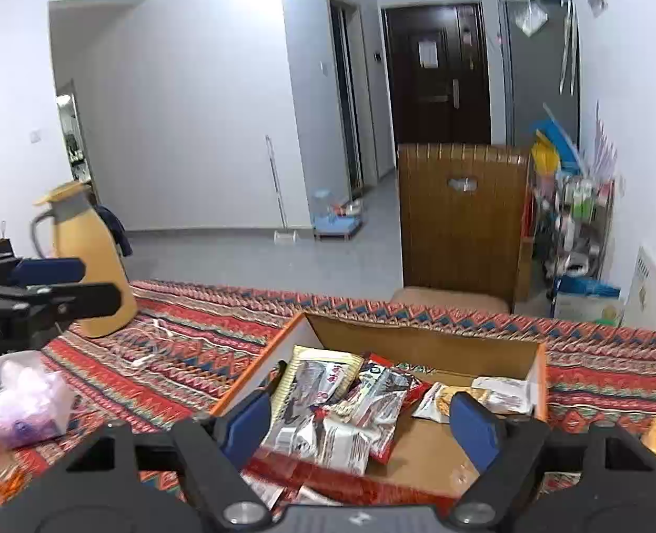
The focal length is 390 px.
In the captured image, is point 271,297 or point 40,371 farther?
point 271,297

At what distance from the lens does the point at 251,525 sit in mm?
51

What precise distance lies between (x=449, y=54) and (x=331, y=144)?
204.6cm

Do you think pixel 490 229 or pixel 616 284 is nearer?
pixel 490 229

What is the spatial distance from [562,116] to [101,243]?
9.319 feet

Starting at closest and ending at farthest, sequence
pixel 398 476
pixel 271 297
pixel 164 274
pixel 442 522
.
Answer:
pixel 442 522 → pixel 398 476 → pixel 271 297 → pixel 164 274

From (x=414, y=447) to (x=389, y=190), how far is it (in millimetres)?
3814

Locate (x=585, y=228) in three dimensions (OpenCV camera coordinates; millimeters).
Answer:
(1282, -225, 1656)

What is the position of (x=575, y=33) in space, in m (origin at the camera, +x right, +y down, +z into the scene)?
(1.634, -1.681, 1.945)

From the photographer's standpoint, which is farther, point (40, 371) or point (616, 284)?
point (616, 284)

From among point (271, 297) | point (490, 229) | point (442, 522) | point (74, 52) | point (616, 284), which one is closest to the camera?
point (442, 522)

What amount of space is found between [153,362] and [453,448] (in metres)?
0.49

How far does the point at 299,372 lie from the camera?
484mm

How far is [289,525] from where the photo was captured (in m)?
0.05

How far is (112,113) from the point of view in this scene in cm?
337.6

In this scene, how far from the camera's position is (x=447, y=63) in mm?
3955

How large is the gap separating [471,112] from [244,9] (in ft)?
9.26

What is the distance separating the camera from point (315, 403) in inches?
16.72

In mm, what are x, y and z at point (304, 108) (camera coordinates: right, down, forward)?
(-192, -1206, 2811)

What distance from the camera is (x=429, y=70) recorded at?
4076 mm

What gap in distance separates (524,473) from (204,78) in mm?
3341

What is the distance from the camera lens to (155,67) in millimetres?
2943

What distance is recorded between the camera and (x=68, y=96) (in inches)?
139.53
